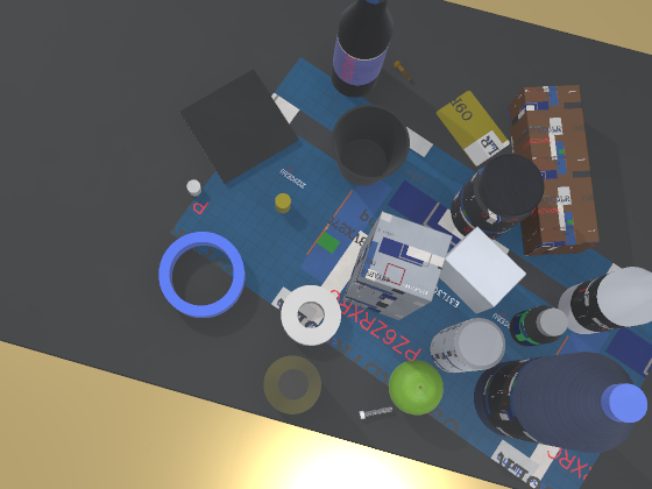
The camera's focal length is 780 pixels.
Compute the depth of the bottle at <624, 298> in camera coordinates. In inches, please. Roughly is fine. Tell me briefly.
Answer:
The bottle at <624, 298> lies at roughly 31in from the camera.
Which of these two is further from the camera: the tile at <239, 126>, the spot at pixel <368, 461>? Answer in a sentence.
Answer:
In terms of distance to the camera, between the tile at <239, 126> and the spot at pixel <368, 461> the larger belongs to the spot at pixel <368, 461>.
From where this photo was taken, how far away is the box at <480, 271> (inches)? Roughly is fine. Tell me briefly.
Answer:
The box at <480, 271> appears at a camera distance of 34in.
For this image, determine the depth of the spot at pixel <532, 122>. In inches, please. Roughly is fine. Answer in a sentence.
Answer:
Along the camera's viewing axis, the spot at pixel <532, 122> is 36in out.
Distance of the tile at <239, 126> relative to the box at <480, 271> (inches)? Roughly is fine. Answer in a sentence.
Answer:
Taking depth into account, the box at <480, 271> and the tile at <239, 126> are 13in apart.
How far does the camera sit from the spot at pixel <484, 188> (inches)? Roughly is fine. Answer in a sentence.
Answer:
Measured from the camera, the spot at pixel <484, 188> is 33in away.
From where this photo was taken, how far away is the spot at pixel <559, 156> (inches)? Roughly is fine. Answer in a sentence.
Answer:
As far as I can tell, the spot at pixel <559, 156> is 36in from the camera.
